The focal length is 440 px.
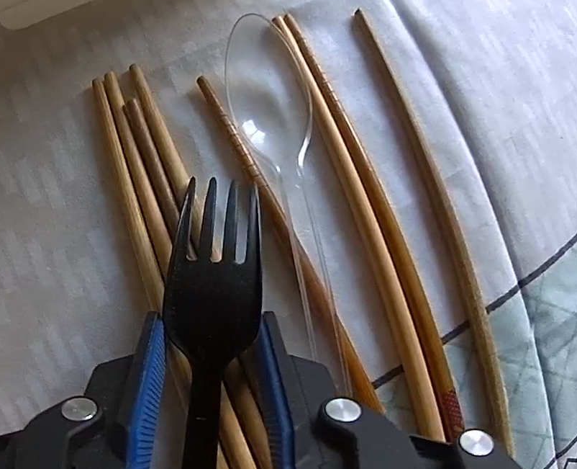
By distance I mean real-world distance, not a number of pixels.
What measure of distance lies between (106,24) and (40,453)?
143 millimetres

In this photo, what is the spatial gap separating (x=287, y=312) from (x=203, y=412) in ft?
0.139

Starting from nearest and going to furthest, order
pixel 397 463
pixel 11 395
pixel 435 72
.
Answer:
1. pixel 397 463
2. pixel 11 395
3. pixel 435 72

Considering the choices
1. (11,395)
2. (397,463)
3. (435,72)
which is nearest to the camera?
(397,463)

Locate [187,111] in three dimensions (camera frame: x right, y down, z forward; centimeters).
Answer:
(-3.3, -4.1, 14.1)

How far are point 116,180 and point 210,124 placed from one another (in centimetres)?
3.6

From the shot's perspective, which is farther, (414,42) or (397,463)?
(414,42)

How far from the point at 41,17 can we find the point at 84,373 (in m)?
0.130

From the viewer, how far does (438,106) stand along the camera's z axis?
159 millimetres

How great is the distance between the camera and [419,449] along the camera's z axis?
0.257ft

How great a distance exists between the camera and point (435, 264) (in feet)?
0.493

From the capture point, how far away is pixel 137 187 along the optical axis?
5.19 inches

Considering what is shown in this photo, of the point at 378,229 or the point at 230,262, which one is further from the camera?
the point at 378,229

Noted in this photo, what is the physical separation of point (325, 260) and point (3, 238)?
0.107 metres

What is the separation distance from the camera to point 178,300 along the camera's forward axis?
116mm

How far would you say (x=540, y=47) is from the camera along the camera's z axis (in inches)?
6.95

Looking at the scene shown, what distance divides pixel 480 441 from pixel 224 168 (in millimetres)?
108

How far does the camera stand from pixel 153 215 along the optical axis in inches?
5.18

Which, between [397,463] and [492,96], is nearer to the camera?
[397,463]

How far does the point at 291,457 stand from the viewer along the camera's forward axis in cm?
7.4

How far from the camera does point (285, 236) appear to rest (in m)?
0.140

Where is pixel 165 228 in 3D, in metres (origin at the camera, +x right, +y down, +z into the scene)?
(-0.038, -0.002, 0.132)

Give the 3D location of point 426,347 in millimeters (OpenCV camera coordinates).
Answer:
(48, 38, 143)
